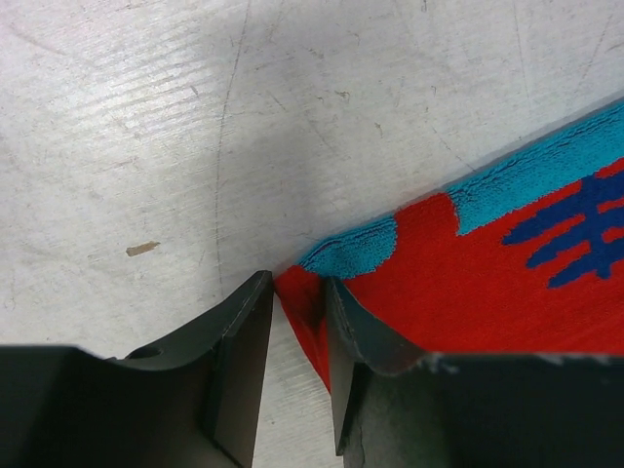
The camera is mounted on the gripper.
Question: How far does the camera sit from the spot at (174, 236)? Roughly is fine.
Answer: 6 in

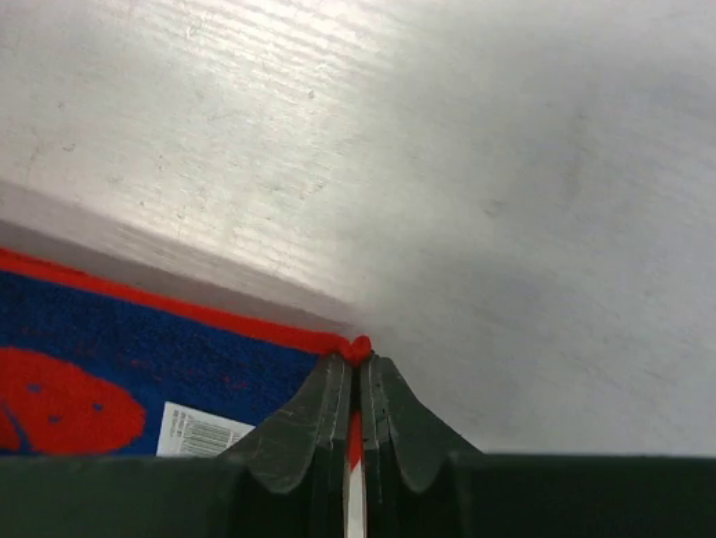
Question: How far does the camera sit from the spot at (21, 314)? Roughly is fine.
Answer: 6 in

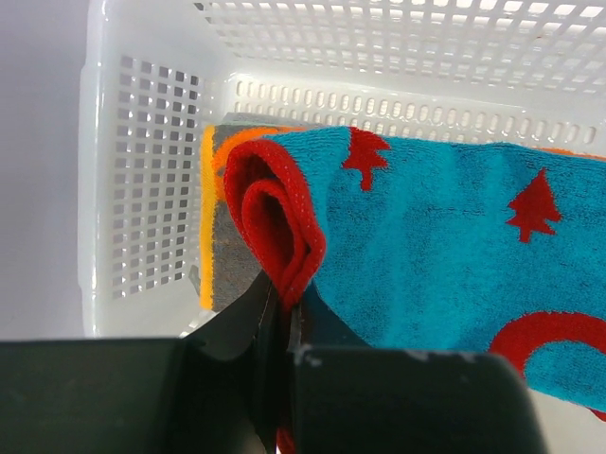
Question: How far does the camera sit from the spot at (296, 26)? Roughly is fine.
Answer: 9 in

